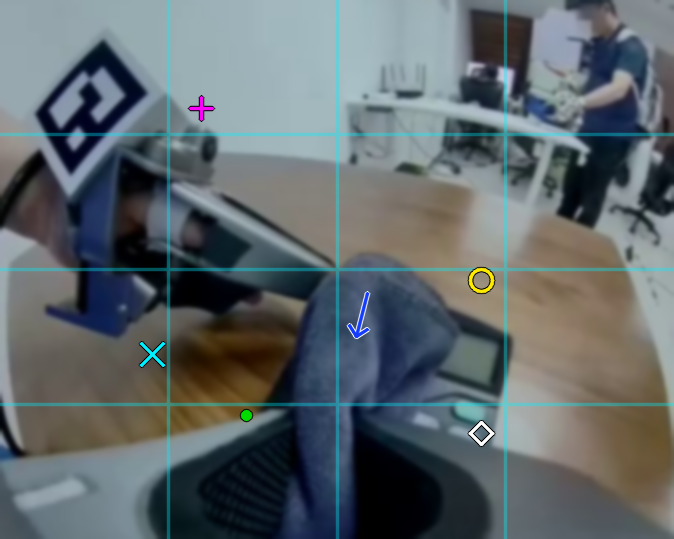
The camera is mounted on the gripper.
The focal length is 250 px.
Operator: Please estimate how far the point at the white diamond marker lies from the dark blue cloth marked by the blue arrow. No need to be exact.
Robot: The point at the white diamond marker and the dark blue cloth marked by the blue arrow sit about 0.09 m from each other.
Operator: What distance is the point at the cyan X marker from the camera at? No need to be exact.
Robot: The range from the camera to the point at the cyan X marker is 0.15 m.
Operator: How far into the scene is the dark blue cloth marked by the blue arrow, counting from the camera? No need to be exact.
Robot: The distance between the camera and the dark blue cloth marked by the blue arrow comes out to 0.10 m.
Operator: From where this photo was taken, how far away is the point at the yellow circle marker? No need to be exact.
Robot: The point at the yellow circle marker has a depth from the camera of 0.22 m.
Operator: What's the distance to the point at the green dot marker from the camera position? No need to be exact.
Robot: From the lens, the point at the green dot marker is about 0.12 m away.
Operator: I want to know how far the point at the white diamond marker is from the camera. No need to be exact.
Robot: The depth of the point at the white diamond marker is 0.11 m.
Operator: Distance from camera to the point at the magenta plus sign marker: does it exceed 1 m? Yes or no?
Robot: no
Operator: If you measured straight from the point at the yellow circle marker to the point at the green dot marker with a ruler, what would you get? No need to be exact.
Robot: The actual distance between the point at the yellow circle marker and the point at the green dot marker is close to 0.22 m.
